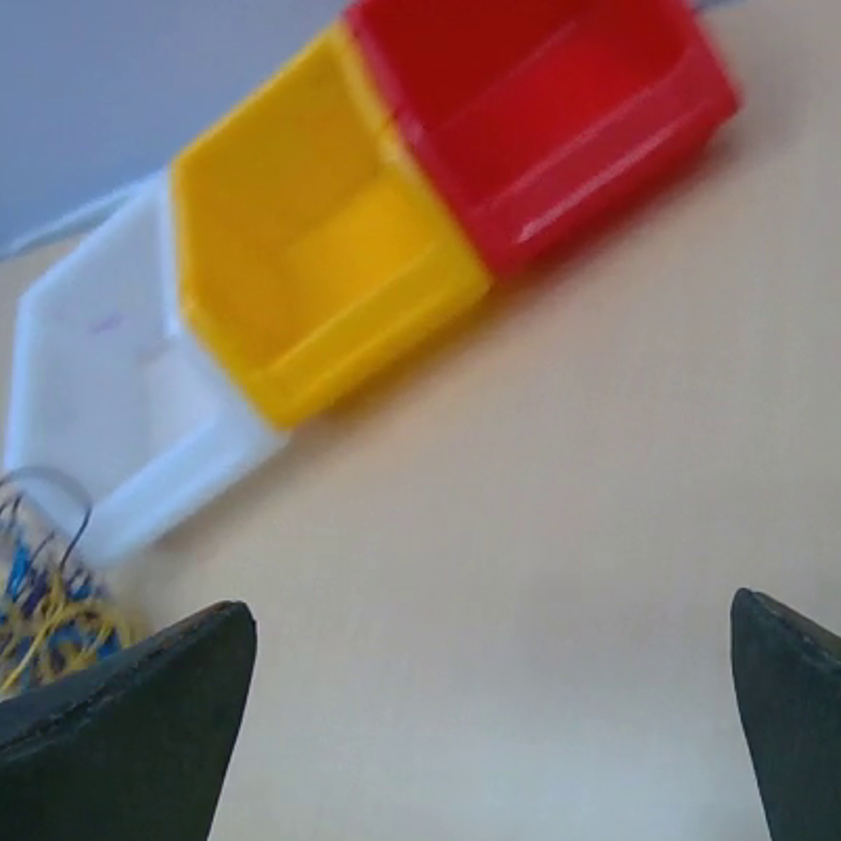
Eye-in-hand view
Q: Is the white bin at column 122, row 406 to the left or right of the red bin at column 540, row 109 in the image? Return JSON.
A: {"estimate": "left"}
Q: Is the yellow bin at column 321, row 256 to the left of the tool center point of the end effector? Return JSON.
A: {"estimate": true}
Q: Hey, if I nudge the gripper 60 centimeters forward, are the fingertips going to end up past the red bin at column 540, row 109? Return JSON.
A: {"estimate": true}
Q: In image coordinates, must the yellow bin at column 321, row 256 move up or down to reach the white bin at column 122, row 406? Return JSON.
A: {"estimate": "down"}
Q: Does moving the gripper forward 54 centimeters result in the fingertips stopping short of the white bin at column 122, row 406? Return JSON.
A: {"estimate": false}
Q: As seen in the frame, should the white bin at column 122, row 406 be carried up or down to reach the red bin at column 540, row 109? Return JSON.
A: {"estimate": "up"}
